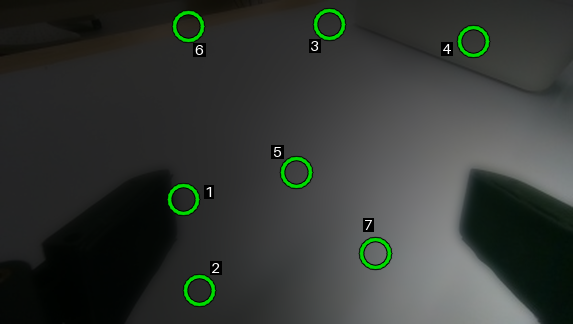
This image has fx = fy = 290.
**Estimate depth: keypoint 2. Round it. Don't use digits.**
fifteen centimetres

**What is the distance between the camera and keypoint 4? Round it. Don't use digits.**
thirty-four centimetres

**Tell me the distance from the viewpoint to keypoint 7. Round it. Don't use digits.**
seventeen centimetres

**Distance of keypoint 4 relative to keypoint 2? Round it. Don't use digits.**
thirty-eight centimetres

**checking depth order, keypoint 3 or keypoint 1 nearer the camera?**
keypoint 1

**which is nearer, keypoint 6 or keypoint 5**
keypoint 5

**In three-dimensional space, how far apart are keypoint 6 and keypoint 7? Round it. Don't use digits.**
forty-two centimetres

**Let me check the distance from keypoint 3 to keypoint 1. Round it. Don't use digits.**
thirty-six centimetres

